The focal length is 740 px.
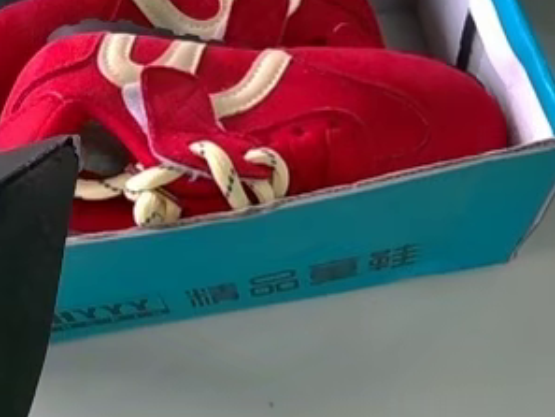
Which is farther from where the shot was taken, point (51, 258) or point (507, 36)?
point (507, 36)

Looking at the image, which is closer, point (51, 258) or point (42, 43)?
point (51, 258)

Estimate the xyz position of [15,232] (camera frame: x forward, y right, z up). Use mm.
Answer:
(80, -28, -3)

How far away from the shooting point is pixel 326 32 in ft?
0.819

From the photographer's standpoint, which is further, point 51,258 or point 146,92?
point 146,92

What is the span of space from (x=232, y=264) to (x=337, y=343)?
0.055 metres

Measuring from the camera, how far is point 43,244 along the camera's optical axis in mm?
89

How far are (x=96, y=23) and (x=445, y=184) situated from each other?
0.127 m

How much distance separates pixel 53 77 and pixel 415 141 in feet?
0.354

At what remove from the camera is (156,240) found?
0.198 m

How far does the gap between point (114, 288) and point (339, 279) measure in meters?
0.074

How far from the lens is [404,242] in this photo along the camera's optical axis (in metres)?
0.229

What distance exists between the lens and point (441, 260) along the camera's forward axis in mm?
249

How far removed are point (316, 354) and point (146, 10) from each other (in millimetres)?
131

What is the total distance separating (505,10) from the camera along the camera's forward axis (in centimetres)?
21.2

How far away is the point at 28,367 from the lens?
8.4 cm

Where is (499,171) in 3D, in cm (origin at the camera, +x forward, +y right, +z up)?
(19.3, 5.8, 1.0)

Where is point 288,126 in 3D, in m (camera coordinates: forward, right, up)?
(0.208, 0.003, 0.024)

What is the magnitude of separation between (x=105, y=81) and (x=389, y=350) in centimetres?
12.9

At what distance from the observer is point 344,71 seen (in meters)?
0.214

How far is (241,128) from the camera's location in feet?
0.681
